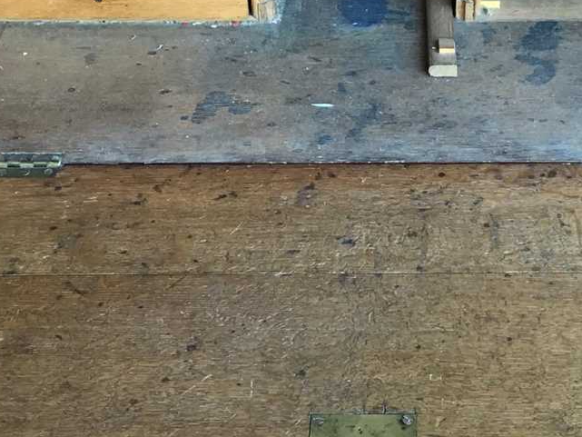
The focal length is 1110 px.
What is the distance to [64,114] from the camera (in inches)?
57.2

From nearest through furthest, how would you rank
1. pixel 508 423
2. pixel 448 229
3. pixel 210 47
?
1. pixel 508 423
2. pixel 448 229
3. pixel 210 47

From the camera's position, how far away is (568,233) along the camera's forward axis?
48.8 inches

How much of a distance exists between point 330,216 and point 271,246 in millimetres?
81

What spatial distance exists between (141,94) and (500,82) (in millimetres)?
478

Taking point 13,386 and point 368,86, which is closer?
point 13,386

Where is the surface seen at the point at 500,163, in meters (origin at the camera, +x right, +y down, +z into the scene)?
(0.26, -0.07, 1.34)

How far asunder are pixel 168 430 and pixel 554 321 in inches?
16.0

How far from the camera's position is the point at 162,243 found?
1278 millimetres

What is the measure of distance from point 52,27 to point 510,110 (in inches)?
26.4

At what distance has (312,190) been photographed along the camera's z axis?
133 cm

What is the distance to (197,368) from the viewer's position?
3.75ft

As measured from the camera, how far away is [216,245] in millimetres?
1269

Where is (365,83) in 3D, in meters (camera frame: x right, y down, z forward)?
(0.10, -0.18, 1.48)

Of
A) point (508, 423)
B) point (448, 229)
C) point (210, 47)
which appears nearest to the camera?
point (508, 423)

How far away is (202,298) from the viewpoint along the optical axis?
1213mm

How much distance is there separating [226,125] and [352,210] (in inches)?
8.9

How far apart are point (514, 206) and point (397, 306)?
21 cm

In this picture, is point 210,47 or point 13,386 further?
point 210,47

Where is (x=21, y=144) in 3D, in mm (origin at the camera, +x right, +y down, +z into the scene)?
(-334, -93, 1414)

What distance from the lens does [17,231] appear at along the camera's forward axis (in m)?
1.31

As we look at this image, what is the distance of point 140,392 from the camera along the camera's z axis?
44.3 inches

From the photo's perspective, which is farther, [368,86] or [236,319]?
[368,86]
